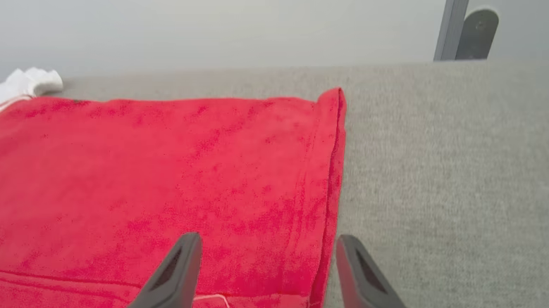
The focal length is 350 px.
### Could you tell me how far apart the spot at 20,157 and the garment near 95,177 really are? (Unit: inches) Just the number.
3.2

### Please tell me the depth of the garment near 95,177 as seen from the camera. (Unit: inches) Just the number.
9.2

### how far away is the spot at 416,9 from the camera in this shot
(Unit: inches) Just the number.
16.1

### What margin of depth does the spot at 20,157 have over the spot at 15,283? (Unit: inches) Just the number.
3.3

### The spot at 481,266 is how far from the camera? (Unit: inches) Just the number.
6.1

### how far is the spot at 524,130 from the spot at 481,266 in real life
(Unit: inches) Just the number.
3.6

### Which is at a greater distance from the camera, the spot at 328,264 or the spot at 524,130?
spot at 524,130

